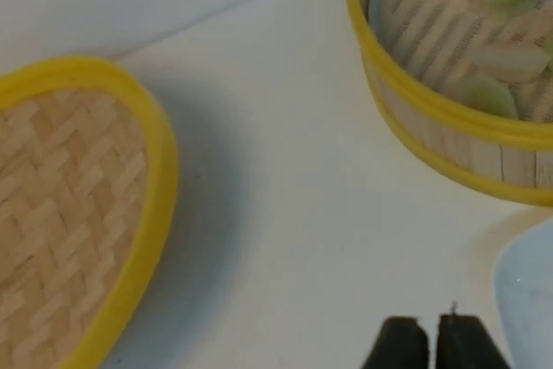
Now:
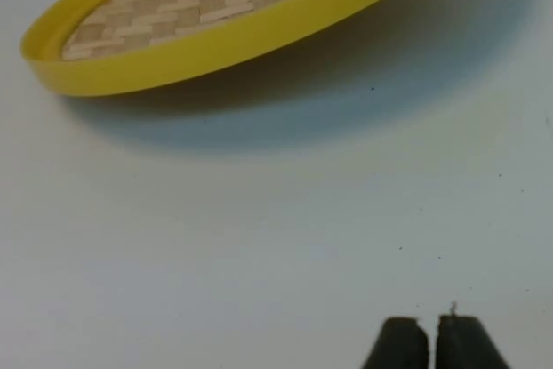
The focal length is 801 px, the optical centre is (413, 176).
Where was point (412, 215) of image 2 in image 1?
out of view
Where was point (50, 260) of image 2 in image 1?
out of view
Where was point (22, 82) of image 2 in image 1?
out of view
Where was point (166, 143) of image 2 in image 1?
out of view
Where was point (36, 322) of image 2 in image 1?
out of view
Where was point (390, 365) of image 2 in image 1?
on the gripper
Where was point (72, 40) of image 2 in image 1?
out of view
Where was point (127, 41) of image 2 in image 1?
out of view
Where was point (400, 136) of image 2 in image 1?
out of view
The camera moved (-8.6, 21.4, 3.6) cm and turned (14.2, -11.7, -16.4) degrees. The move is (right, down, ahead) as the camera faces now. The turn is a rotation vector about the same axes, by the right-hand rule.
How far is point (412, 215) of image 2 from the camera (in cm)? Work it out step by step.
Same point in image 1: out of view, so can't triangulate
Estimated depth ≈ 32.9 cm
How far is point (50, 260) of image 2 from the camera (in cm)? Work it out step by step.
Same point in image 1: out of view, so can't triangulate
Estimated depth ≈ 33.1 cm
